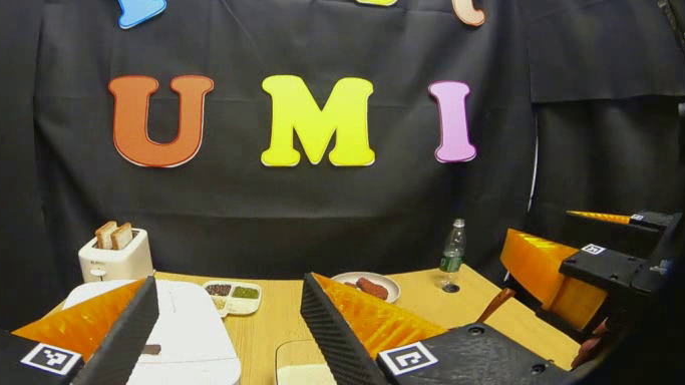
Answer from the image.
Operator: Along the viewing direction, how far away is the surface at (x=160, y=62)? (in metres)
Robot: Estimated at 0.72 m.
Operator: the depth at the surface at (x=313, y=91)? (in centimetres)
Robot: Somewhere near 88 cm.
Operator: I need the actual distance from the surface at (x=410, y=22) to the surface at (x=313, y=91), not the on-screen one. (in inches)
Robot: Best guess: 17 in.
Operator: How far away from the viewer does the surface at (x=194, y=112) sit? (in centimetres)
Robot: It's 78 cm away.
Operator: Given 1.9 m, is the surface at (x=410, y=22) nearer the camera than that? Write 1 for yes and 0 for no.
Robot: 1
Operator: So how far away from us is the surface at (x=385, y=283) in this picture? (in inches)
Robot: Depth: 32 in.
